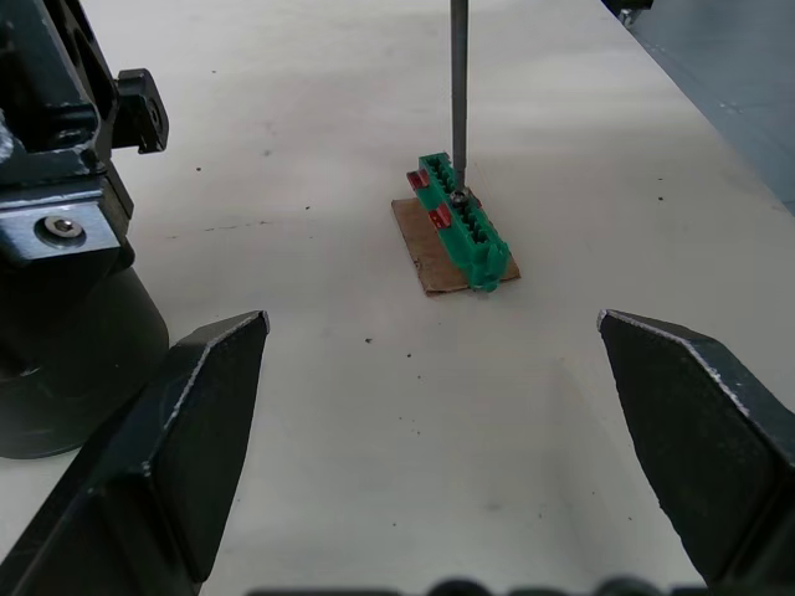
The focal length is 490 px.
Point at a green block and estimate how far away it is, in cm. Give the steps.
Location: (476, 248)
Edges: (439, 235), (480, 208)
Size in the image = sqrt((480 - 439)^2 + (235 - 208)^2) = 49 px
Physical size ≈ 1.4 cm
Distance = focal length * physical size / size in the image = 490 * 1.4 / 49 = 14.0 cm
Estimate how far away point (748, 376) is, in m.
0.068
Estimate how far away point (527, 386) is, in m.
0.116
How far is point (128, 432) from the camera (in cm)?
6.0
